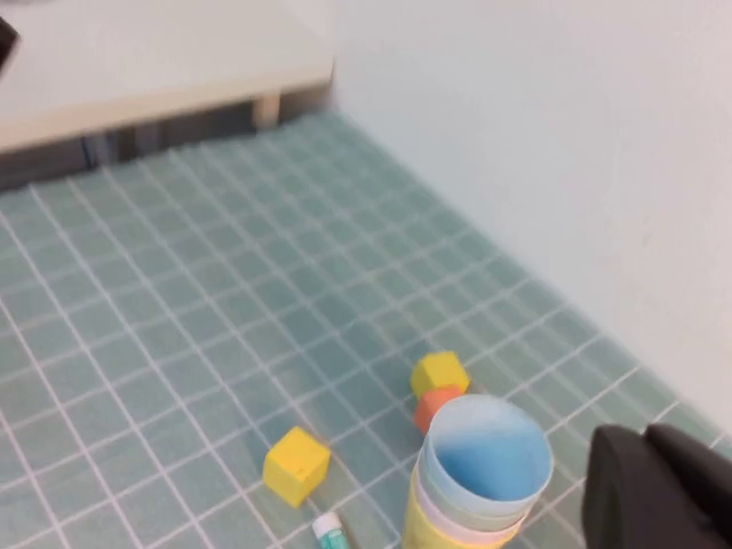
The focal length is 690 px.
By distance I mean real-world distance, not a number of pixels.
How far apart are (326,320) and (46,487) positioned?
279mm

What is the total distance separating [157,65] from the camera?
831 mm

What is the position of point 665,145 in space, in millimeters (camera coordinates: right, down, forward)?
(272, -123, 618)

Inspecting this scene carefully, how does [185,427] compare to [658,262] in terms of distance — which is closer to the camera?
[185,427]

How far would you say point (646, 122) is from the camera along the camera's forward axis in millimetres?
622

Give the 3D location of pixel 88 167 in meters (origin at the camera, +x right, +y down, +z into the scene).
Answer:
(-0.305, -0.133, 0.788)

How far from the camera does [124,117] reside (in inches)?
30.86

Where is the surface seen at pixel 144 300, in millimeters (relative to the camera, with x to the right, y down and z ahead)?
(-199, 15, 649)

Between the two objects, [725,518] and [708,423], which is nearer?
[725,518]

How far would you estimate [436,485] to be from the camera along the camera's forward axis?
0.411 metres

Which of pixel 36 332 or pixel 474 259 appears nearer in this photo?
pixel 36 332

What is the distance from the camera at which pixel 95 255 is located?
0.681 m

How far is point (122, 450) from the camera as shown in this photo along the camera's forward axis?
53.6 cm

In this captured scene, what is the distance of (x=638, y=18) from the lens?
596 mm

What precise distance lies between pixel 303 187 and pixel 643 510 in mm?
754

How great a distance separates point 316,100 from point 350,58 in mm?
103

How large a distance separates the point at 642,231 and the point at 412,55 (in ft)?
1.107

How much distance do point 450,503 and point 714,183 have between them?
37.8cm

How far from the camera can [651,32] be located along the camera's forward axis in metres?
0.592

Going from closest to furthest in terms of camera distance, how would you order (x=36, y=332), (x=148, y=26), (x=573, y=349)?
(x=36, y=332), (x=573, y=349), (x=148, y=26)

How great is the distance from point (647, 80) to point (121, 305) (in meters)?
0.512

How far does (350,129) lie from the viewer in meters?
0.927

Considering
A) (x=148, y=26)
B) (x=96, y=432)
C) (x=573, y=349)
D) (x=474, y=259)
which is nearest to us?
(x=96, y=432)
